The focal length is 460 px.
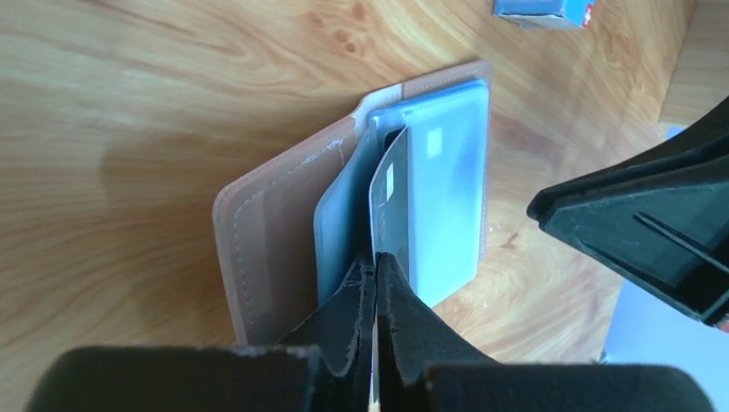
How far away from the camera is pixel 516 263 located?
31.3 cm

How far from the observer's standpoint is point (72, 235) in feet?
0.33

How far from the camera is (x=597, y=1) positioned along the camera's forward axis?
30.7 centimetres

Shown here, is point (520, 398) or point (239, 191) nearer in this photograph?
point (520, 398)

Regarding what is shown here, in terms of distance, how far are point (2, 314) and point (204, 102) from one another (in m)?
0.06

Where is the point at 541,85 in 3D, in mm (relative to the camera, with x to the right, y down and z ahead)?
(105, -72, 269)

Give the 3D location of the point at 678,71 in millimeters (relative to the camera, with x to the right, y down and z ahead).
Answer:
(410, -176, 582)

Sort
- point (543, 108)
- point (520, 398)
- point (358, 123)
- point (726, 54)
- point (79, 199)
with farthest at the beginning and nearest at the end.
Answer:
point (726, 54), point (543, 108), point (358, 123), point (79, 199), point (520, 398)

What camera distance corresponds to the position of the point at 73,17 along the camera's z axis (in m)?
0.09

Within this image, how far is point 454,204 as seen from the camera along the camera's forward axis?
0.655ft

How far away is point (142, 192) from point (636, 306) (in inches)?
31.44

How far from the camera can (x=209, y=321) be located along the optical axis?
0.432ft

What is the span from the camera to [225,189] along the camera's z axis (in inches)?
4.67

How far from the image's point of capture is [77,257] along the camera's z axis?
0.10 meters

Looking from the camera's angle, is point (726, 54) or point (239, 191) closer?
point (239, 191)

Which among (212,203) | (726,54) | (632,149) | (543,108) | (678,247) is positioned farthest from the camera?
(726,54)

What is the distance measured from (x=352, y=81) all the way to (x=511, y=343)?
0.27m

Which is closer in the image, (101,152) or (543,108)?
(101,152)

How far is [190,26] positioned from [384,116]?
0.07m

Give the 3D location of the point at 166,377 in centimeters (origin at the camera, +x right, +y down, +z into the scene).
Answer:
(-1.4, 1.2, 3.2)

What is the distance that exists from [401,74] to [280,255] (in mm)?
82

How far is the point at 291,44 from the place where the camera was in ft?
0.42

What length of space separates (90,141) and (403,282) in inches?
3.05
